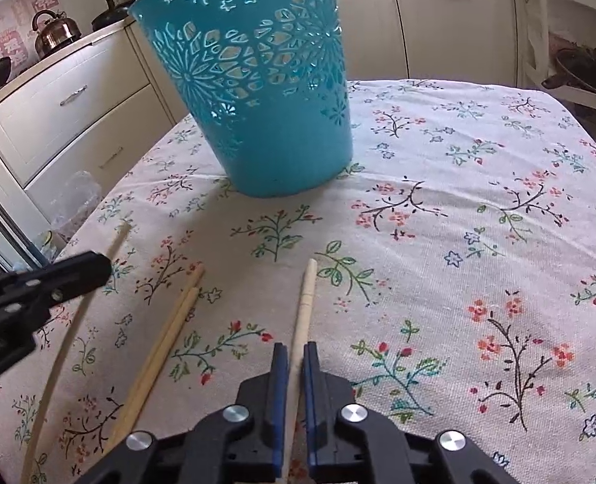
Which one is farther, camera-wise: the floral tablecloth located at (502, 242) or pixel (154, 159)? Use a full sentence.

Between the floral tablecloth located at (502, 242) and pixel (154, 159), the greater distance from the camera belongs to pixel (154, 159).

Which one is farther, camera-wise: pixel (454, 423) or the pale chopstick located at (305, 293)? Use a full sentence.

Between pixel (454, 423) and the pale chopstick located at (305, 293), the greater distance from the camera belongs to the pale chopstick located at (305, 293).

Which one is farther, camera-wise: pixel (307, 186) or pixel (104, 395)? Use a full sentence.

Between pixel (307, 186) and pixel (104, 395), the greater distance from the camera belongs to pixel (307, 186).

Which one is farther, camera-wise: pixel (102, 394) or pixel (205, 426)? Use a full sentence.

Between pixel (102, 394) and pixel (205, 426), the greater distance from the camera belongs to pixel (102, 394).

How far is the pale chopstick located at (305, 293) located from pixel (542, 440)? In millimetres, please. Use a full sentence.

The distance from the pale chopstick located at (305, 293) to pixel (542, 440) is 125 millimeters.

